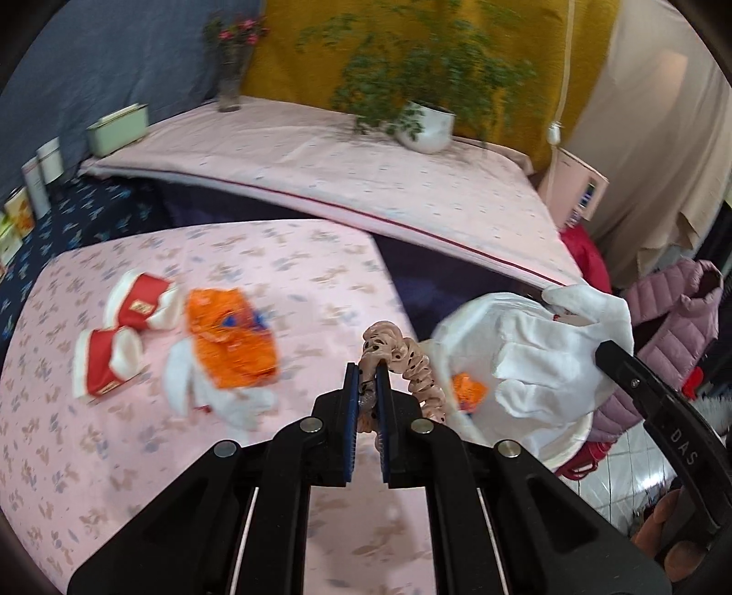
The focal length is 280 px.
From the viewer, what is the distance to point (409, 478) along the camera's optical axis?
65 mm

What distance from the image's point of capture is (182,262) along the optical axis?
0.33 m

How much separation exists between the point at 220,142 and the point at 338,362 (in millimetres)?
630

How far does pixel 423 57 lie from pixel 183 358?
75.4cm

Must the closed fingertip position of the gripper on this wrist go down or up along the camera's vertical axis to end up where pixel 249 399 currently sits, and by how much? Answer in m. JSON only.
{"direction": "down", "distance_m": 0.055}

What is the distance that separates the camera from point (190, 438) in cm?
19.8

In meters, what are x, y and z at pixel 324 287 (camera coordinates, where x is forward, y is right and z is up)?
(0.355, -0.054, 0.012)

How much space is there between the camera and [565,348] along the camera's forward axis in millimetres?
147

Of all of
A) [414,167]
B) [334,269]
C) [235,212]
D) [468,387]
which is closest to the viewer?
[334,269]

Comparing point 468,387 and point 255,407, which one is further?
point 468,387

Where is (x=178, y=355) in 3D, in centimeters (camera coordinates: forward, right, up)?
(20.1, -16.3, -5.0)

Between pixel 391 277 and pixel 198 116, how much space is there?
924mm

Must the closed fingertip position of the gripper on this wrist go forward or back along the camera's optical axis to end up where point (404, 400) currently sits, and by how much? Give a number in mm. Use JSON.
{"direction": "back", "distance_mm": 33}

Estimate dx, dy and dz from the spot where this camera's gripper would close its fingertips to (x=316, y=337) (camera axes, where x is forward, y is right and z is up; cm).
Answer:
(17.4, -5.5, -0.9)

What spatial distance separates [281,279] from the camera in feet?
1.15

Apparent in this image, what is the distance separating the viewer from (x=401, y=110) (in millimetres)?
639

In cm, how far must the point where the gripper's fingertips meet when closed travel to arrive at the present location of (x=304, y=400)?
15.1

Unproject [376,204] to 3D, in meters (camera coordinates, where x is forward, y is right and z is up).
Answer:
(0.443, 0.016, 0.151)

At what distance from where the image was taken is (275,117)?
0.76 meters

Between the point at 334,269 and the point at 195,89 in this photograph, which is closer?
the point at 334,269

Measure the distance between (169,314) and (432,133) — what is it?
0.72 metres

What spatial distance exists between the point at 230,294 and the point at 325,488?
0.23 m

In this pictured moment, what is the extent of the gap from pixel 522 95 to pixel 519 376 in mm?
846

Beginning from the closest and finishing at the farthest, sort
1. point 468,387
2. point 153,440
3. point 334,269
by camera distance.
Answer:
1. point 153,440
2. point 334,269
3. point 468,387

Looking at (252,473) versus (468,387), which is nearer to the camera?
(252,473)

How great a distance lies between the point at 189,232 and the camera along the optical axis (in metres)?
0.38

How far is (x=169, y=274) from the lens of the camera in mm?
316
